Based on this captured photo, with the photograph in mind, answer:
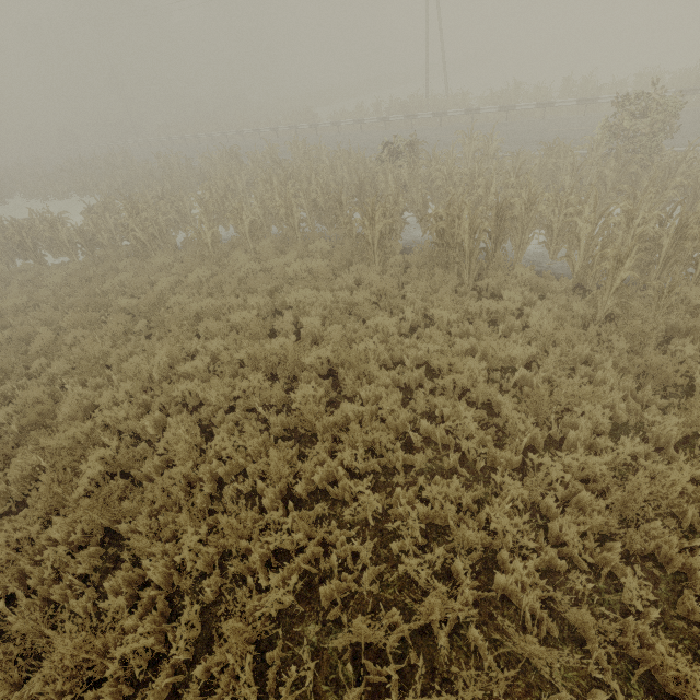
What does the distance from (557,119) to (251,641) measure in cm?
2494

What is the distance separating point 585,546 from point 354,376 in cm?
394

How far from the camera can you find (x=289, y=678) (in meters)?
3.47

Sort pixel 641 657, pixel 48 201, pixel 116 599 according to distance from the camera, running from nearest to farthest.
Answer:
1. pixel 641 657
2. pixel 116 599
3. pixel 48 201

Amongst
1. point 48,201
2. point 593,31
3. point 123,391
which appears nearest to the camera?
point 123,391

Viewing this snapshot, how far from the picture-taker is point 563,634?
11.5ft

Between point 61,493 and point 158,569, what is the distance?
2197 millimetres

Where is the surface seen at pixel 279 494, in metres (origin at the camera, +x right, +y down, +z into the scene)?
(-1.00, 2.06, 4.98)

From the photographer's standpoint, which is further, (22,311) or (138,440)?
(22,311)

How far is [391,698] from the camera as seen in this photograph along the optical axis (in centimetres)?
335

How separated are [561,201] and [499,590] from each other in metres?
7.92

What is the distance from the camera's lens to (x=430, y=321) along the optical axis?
7734 mm

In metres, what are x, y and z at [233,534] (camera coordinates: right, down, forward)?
(-1.48, 2.35, 4.46)

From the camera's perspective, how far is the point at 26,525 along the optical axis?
503 cm

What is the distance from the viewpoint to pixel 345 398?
250 inches

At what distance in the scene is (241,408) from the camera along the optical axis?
6.32 m

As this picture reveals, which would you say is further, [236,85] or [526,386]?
[236,85]

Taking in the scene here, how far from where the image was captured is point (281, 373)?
22.8 feet

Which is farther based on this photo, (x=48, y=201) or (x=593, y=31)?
(x=593, y=31)
